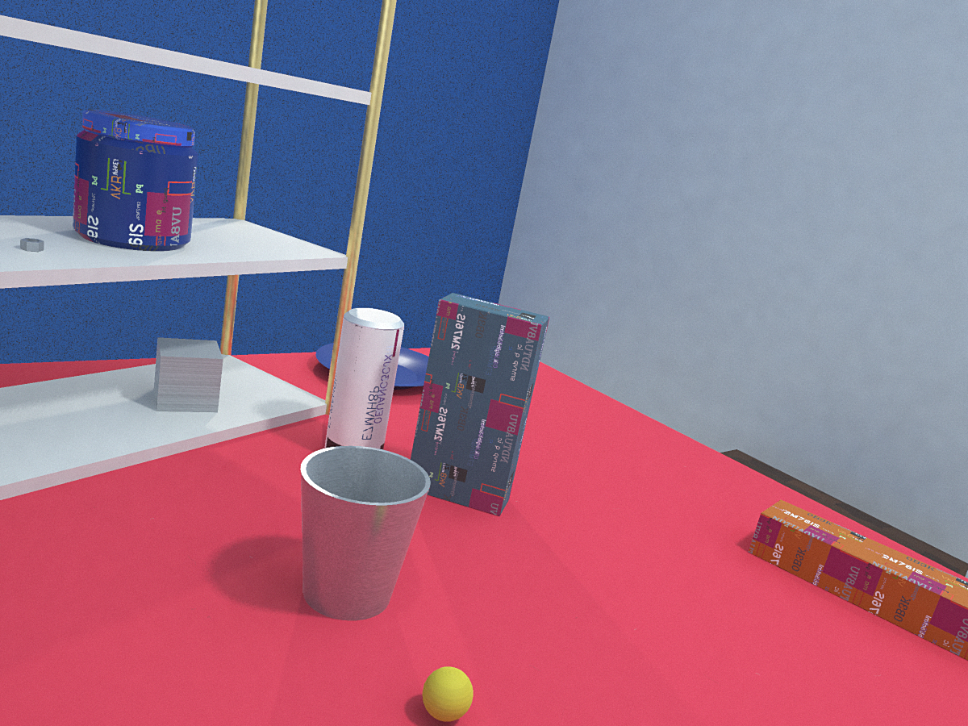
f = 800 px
| the can located at 365,378 camera distance (centimeters) | 68.6 |
| pixel 135,496 observed depth (centimeters) | 59.4 |
| the jar located at 134,181 depth estimate (centimeters) | 60.8 |
| camera proximity pixel 525,217 vs the block located at 187,375 | block located at 187,375 |
| pixel 518,392 vs pixel 644,227 nearer | pixel 518,392 |
